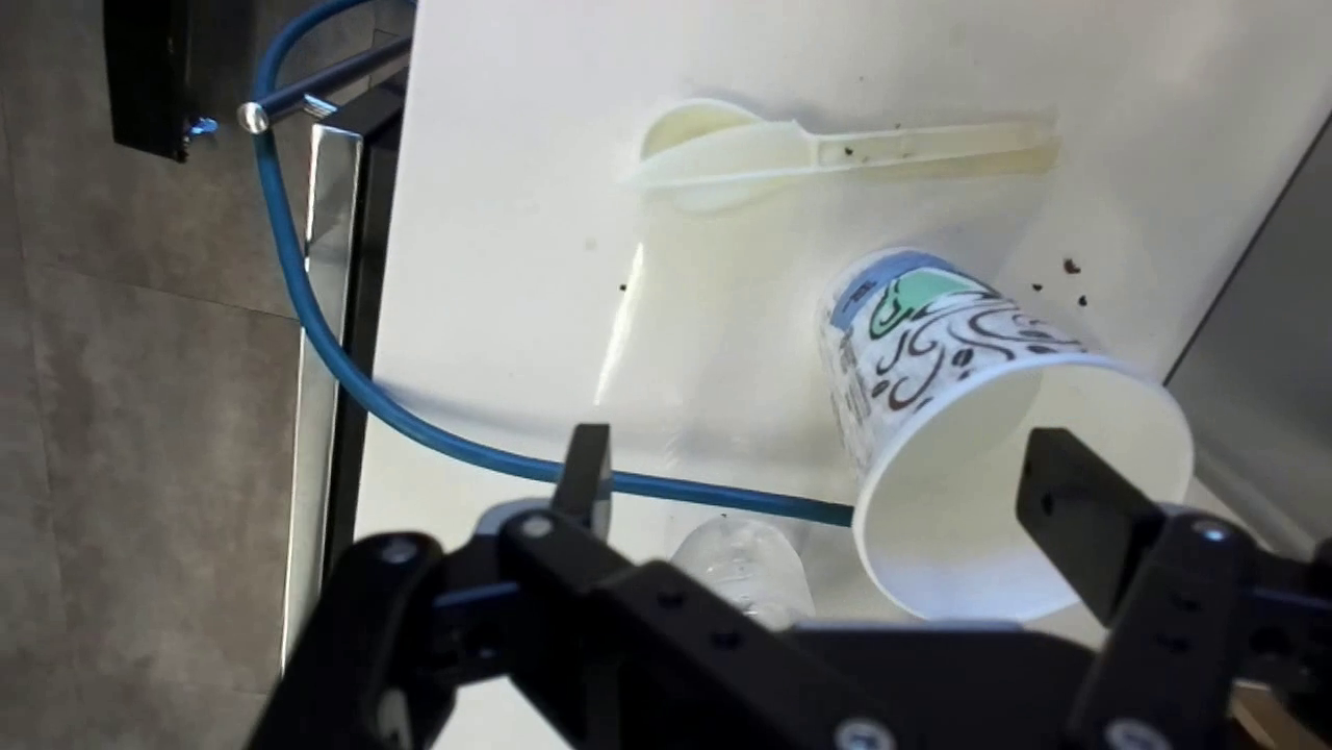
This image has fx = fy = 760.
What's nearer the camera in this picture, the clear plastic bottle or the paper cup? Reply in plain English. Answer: The paper cup is nearer.
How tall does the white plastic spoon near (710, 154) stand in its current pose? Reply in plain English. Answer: It stands 16 mm high.
